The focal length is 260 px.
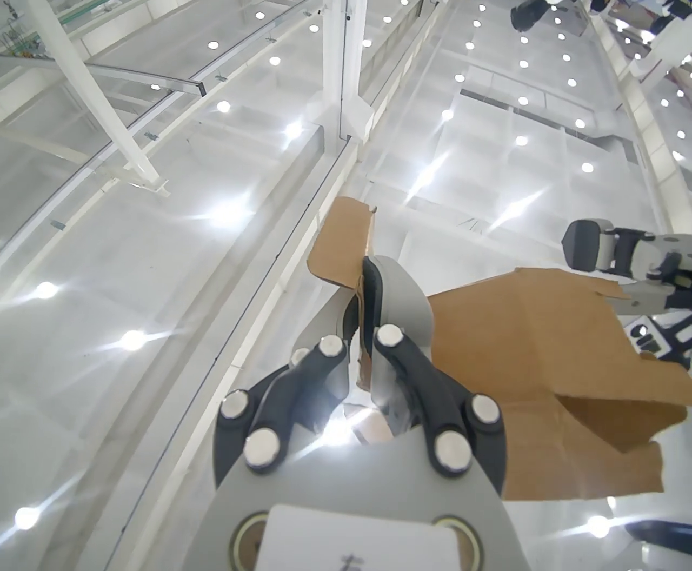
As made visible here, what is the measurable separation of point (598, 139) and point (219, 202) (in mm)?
6970

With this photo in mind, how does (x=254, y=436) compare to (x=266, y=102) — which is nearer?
(x=254, y=436)

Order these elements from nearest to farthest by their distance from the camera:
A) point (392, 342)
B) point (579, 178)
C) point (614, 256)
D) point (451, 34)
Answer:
1. point (392, 342)
2. point (614, 256)
3. point (579, 178)
4. point (451, 34)

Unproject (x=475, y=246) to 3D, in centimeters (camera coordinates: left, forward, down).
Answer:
(-198.4, 433.0, -48.2)

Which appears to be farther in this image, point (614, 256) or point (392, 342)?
point (614, 256)

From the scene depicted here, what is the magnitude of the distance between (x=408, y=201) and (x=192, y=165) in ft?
12.820

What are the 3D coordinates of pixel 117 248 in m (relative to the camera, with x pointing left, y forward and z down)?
(3.542, 3.621, -0.411)

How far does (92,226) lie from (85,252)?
435mm

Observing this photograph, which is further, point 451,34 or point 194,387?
point 451,34

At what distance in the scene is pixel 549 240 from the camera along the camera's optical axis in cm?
417.7

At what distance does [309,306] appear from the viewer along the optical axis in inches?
171.86

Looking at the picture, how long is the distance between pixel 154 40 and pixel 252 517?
6992 millimetres

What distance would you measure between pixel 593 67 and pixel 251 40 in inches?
285.08

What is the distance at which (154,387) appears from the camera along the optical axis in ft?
11.076

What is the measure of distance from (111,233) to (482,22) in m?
8.801

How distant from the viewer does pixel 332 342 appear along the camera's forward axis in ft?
0.289

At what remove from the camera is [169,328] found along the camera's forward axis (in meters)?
3.518

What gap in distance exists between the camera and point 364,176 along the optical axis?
16.382ft

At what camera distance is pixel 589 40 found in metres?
5.384

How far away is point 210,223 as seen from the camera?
4.103m

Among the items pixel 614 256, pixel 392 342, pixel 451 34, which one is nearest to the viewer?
pixel 392 342

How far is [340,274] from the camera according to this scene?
113 mm

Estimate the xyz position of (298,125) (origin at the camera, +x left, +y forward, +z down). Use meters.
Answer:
(1.088, 4.838, -2.847)
